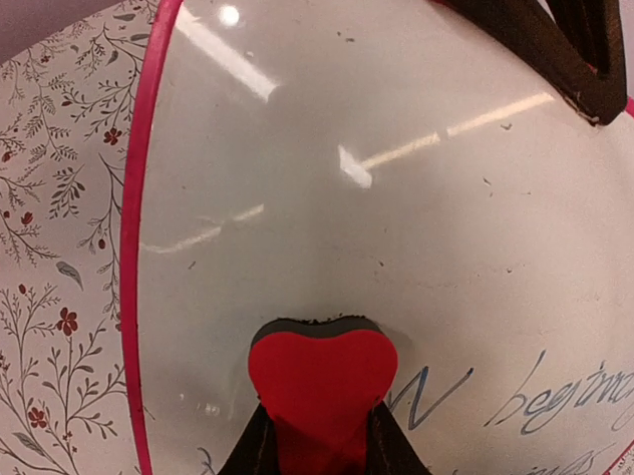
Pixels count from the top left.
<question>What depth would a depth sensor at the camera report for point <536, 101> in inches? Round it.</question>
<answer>3 in</answer>
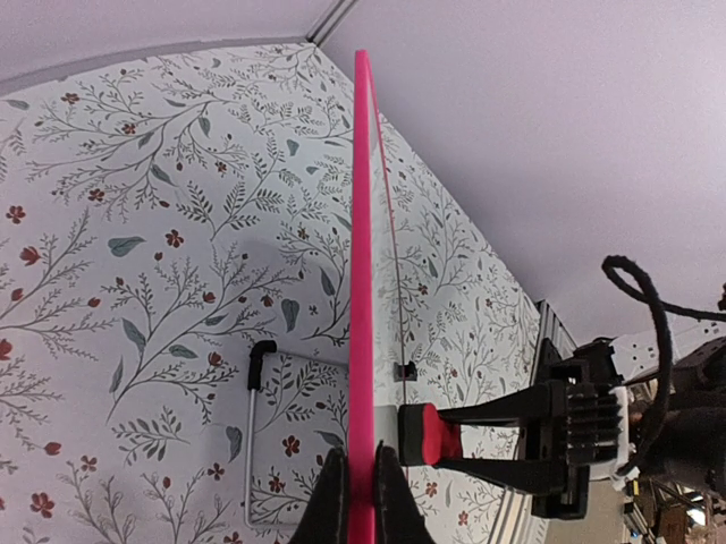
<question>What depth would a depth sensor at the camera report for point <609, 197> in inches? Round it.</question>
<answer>24 in</answer>
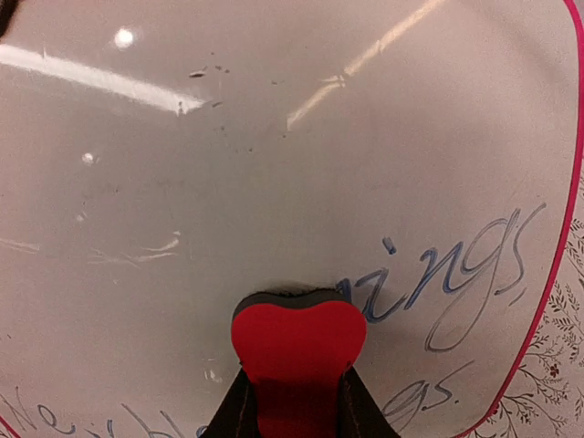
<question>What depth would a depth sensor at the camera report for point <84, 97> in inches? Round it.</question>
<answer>3 in</answer>
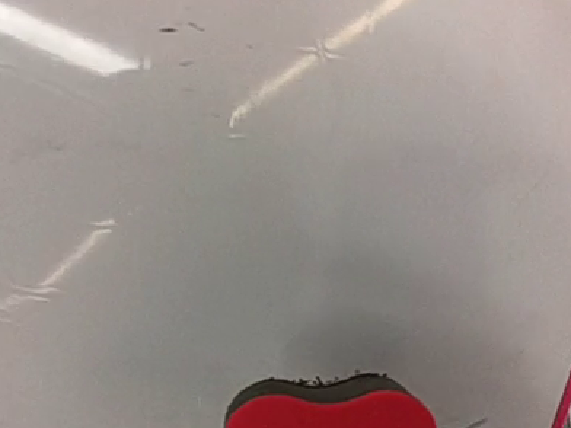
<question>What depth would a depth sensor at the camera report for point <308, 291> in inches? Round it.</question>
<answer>5 in</answer>
